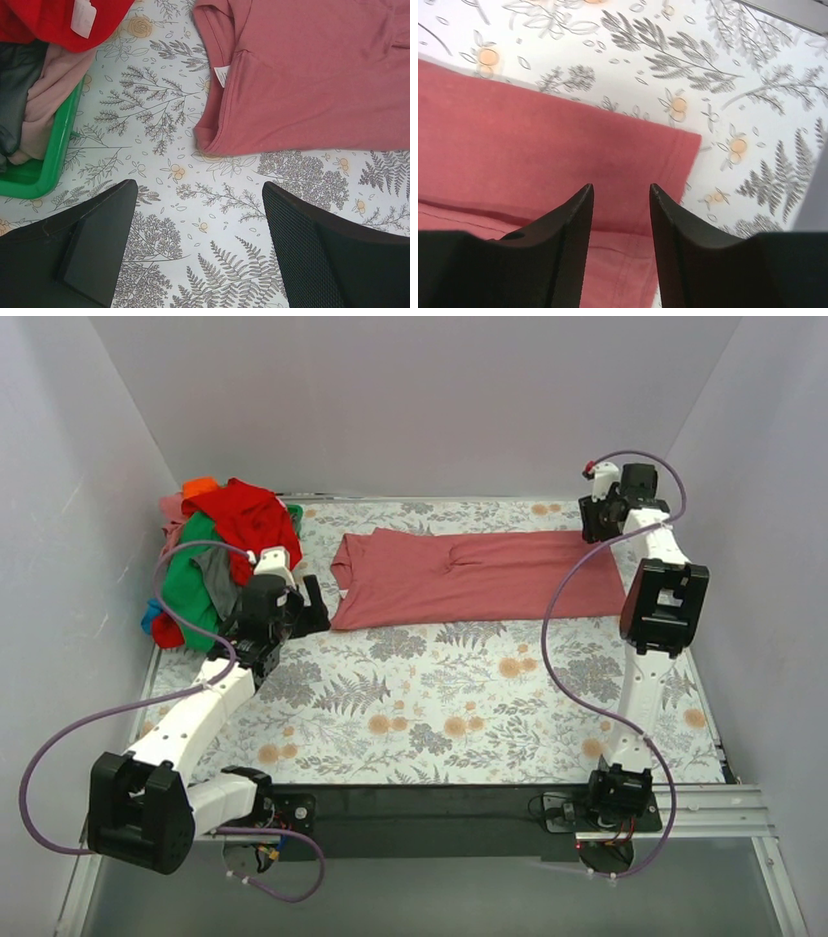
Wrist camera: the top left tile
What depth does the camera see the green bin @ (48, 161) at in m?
0.200 m
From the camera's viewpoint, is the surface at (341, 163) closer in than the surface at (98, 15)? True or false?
false
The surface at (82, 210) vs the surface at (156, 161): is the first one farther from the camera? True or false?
false
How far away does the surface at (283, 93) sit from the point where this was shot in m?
0.306 m
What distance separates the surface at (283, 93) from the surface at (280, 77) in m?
0.021 m
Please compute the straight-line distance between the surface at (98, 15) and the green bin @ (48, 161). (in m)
0.121 m
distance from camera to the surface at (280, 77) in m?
0.306 m
